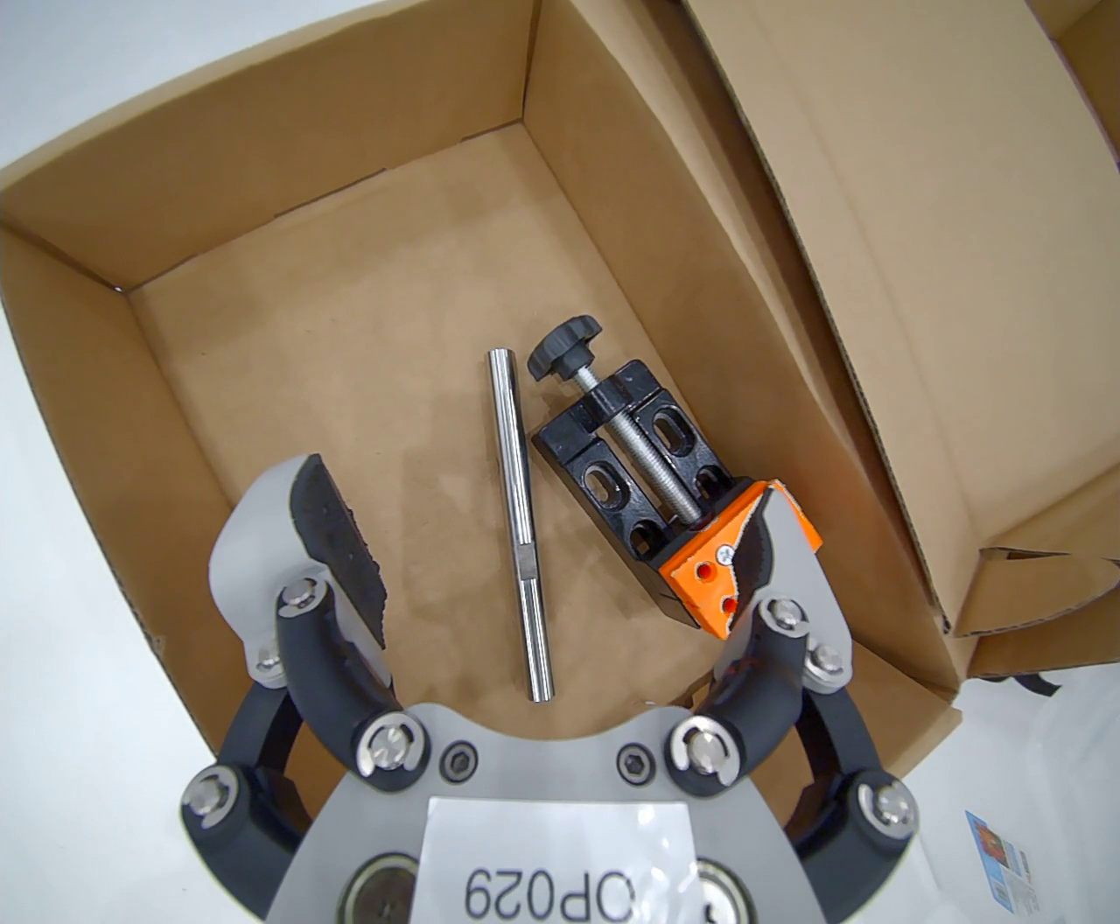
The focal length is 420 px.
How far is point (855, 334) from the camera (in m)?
0.135
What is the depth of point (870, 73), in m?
0.173
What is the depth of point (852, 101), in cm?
17.0
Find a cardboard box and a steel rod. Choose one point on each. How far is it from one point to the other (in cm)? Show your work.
Cardboard box: at (307, 173), depth: about 17.0 cm
Steel rod: at (515, 482), depth: about 17.9 cm
Difference in the image plane: about 15.8 cm
Depth difference = 17.9 - 17.0 = 0.9 cm
Distance = sqrt(difference in the image plane^2 + depth difference^2) = sqrt(15.8^2 + 0.9^2) = 15.8 cm
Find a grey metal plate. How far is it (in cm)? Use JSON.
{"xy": [543, 773], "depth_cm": 5.7}
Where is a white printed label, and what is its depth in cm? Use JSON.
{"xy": [548, 866], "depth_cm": 4.7}
